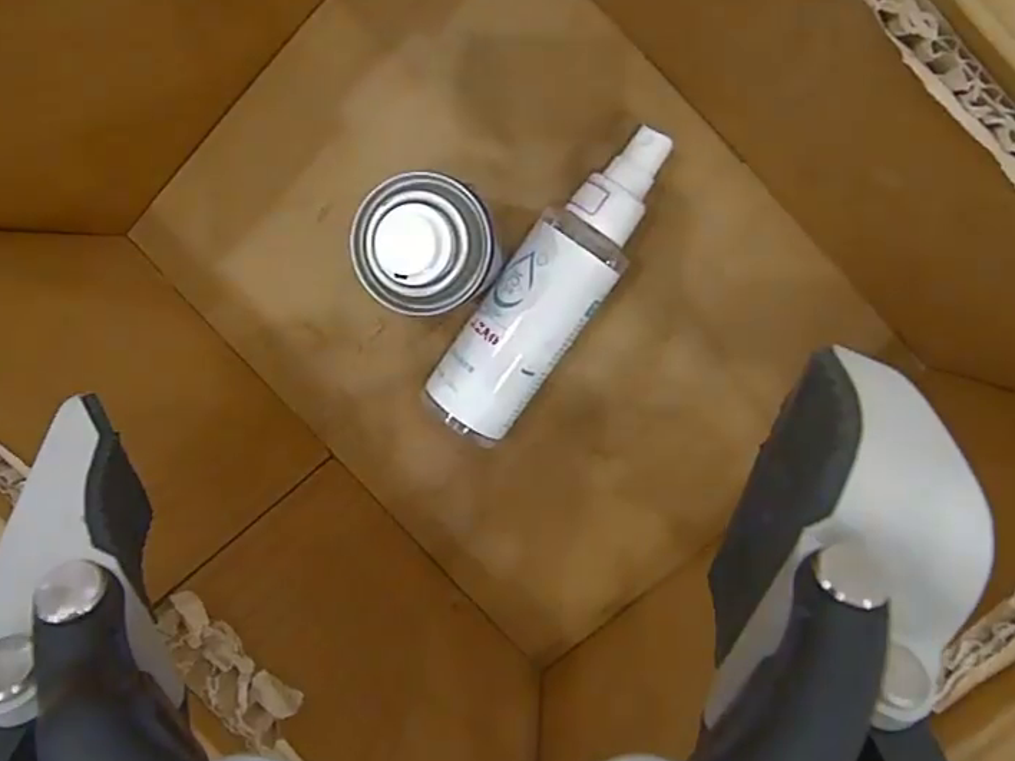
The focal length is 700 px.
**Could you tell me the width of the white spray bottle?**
The real width of the white spray bottle is roughly 39 mm.

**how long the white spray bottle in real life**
The true length of the white spray bottle, not its pixel size, is 141 mm.

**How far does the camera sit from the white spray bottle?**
The camera sees the white spray bottle at a depth of 266 mm.

